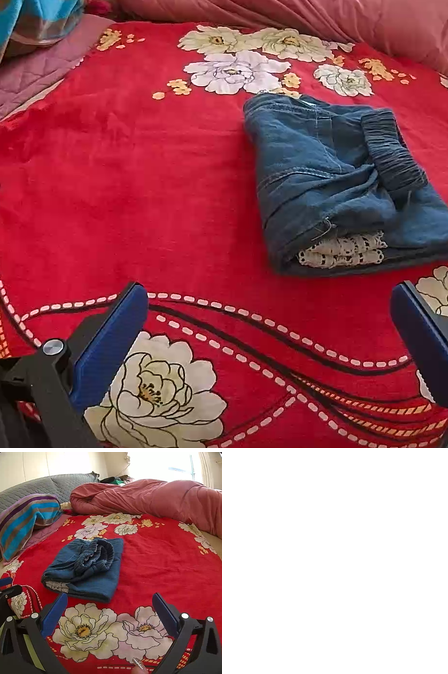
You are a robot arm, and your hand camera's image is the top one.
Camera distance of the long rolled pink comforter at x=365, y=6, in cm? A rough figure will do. 47 centimetres
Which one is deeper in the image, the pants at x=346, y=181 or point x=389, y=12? point x=389, y=12
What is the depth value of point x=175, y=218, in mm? 236 millimetres
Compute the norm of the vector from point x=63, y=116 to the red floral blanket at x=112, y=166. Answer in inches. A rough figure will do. 6 inches
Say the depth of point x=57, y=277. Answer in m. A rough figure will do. 0.19 metres
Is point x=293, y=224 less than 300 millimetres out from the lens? yes
